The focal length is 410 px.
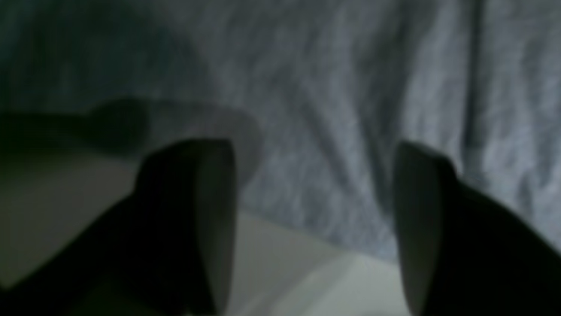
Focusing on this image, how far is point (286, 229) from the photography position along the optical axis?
16.2 cm

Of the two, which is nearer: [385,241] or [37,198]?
[37,198]

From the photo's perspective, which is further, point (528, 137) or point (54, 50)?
point (528, 137)

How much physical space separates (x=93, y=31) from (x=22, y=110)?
28mm

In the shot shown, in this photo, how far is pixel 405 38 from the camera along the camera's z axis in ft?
0.484

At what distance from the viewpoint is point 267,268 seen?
0.166 metres

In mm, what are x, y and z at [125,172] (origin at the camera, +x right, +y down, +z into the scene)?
(-48, 5, 133)

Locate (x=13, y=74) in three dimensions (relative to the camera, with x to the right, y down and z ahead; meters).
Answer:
(-0.068, -0.021, 0.114)

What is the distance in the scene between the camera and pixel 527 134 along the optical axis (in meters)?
0.184

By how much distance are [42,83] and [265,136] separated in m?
0.065

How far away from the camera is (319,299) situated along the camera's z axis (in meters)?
0.183

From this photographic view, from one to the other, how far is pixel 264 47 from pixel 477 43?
0.278 feet

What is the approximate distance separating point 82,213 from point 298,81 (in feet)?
0.265

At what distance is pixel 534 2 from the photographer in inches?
6.31

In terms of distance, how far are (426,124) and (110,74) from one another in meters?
0.113

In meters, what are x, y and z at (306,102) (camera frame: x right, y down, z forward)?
(0.009, -0.019, 0.145)

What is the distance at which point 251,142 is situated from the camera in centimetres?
14.4

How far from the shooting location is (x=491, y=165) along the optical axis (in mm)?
184

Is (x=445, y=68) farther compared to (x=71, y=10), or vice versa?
(x=445, y=68)

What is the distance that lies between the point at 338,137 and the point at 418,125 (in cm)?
3.5

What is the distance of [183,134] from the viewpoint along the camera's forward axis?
0.442 feet
